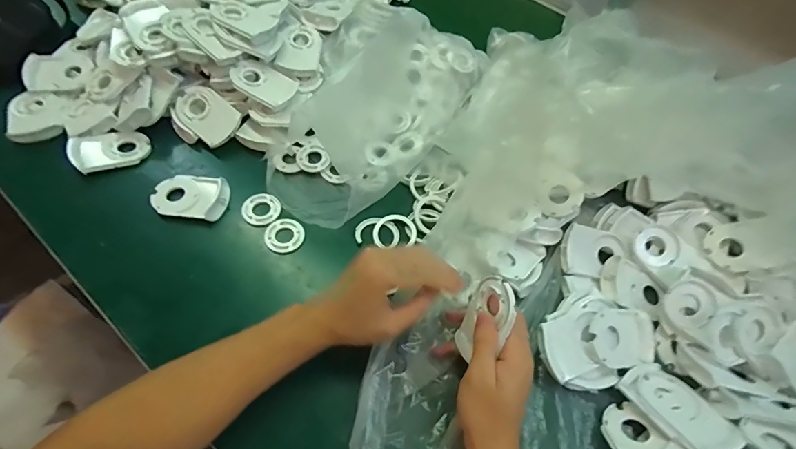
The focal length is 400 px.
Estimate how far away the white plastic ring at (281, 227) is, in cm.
46.6
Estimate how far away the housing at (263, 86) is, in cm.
52.5
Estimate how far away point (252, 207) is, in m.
0.48
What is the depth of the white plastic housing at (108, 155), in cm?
50.0
